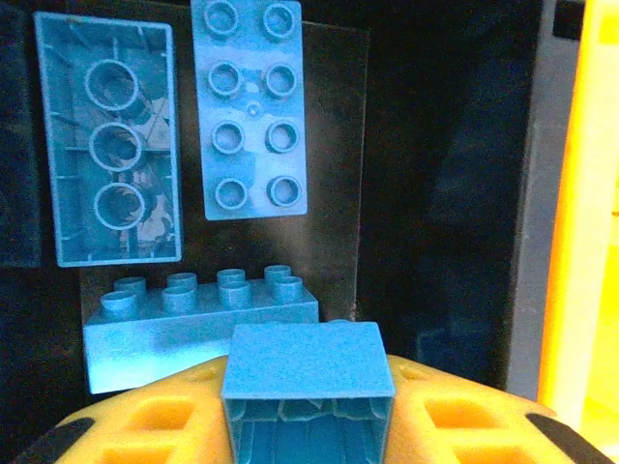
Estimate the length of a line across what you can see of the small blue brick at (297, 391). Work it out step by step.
True size ≈ 3.1 cm
Edge pixels: (222, 391), (394, 391)
Size in the image = 394 - 222 = 172 px
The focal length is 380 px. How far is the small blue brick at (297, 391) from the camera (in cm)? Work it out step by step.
Depth = focal length × true size / size in the image = 380 × 3.1 / 172 = 6.8 cm
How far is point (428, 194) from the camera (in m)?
0.101
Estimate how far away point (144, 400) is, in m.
0.069
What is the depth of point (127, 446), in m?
0.057
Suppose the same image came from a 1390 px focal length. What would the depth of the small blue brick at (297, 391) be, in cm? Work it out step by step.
Depth = focal length × true size / size in the image = 1390 × 3.1 / 172 = 25.1 cm
